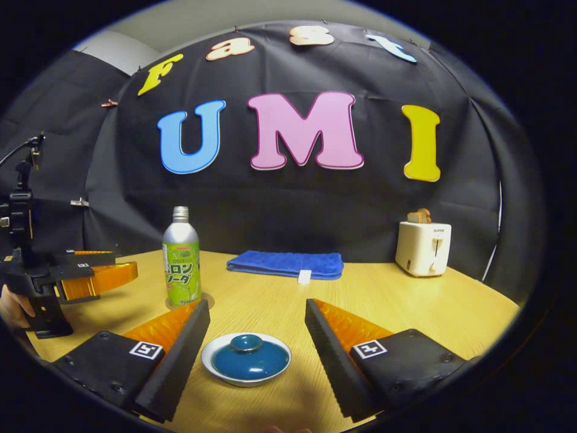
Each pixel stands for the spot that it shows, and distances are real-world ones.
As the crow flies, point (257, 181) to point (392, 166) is 0.482 m.
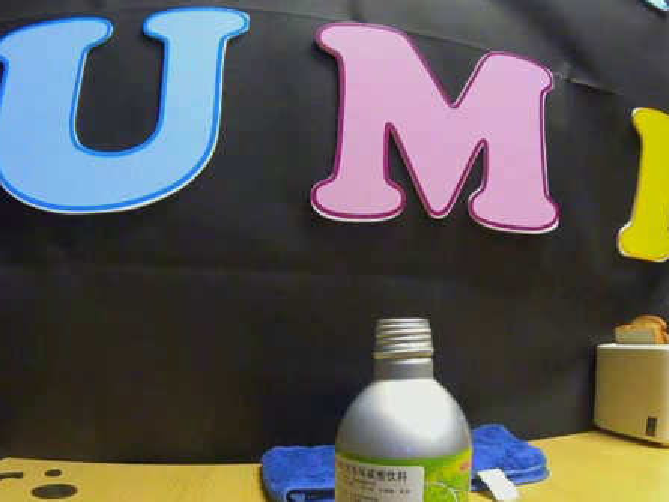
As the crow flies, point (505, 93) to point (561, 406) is 0.482 m.
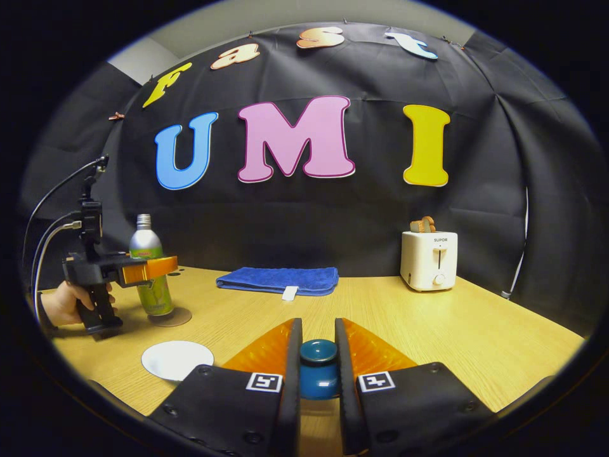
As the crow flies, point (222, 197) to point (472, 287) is 0.866 m.
